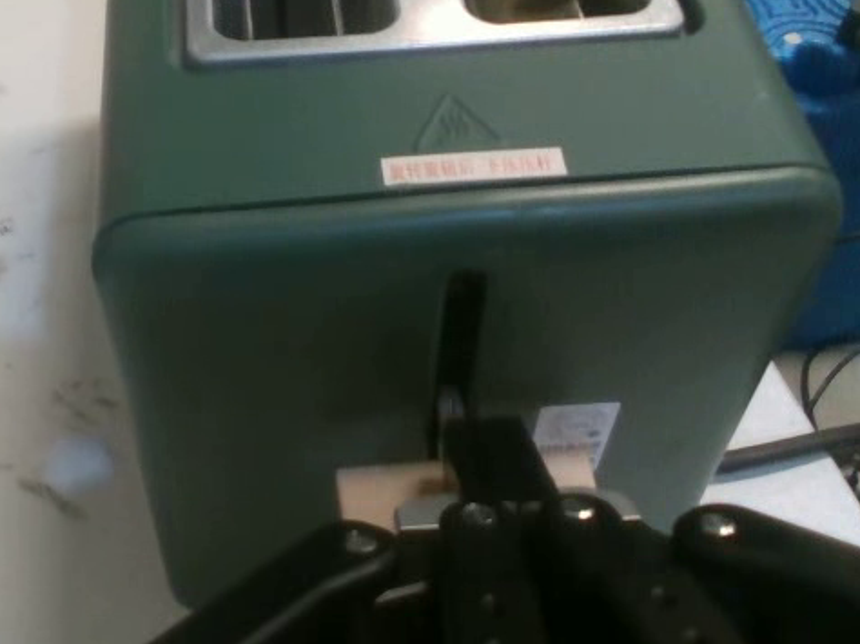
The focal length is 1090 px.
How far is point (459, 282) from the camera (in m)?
0.185
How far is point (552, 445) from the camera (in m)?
0.230
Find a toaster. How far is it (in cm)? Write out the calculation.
Pixel: (383, 196)
Edges: (98, 234), (833, 234)
Size in the image = 833 - 98 = 735 px
Physical size: about 12.2 cm
Distance = focal length * physical size / size in the image = 1090 * 12.2 / 735 = 18.1 cm
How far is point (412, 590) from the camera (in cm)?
13.7
